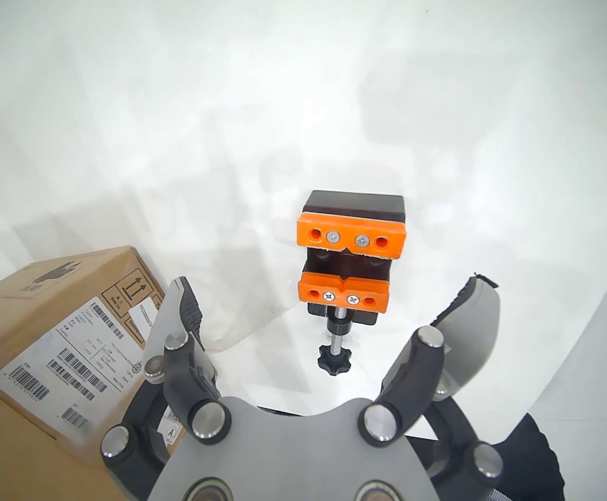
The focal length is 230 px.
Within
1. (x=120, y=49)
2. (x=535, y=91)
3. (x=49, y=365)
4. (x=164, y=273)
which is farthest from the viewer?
(x=164, y=273)

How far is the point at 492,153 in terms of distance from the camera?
12.3cm

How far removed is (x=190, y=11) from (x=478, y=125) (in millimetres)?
177

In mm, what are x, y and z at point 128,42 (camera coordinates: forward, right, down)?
(140, -116, -145)

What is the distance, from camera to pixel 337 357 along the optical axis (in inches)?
8.57

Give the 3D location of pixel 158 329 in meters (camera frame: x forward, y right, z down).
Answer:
(0.099, -0.061, 0.032)

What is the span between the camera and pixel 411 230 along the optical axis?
160 mm

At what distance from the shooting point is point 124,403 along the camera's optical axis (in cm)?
23.6

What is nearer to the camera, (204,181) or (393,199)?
(393,199)

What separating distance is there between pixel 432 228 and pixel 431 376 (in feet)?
0.372

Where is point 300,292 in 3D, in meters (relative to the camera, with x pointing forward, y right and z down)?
(0.153, 0.000, 0.025)

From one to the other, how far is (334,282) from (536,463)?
80.5 cm

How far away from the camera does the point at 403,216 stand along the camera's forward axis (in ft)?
0.407

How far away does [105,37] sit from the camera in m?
0.141

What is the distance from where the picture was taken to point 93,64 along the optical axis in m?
0.153

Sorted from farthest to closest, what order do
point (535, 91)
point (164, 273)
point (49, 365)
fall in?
1. point (164, 273)
2. point (49, 365)
3. point (535, 91)

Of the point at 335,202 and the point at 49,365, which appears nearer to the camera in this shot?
the point at 335,202

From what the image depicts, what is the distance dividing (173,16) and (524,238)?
259 millimetres

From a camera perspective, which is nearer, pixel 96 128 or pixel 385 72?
pixel 385 72

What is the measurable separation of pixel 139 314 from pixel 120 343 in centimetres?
3.2

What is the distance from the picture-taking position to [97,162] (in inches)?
8.00

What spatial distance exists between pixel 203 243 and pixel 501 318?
26.3cm

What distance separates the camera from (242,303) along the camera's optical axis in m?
0.257
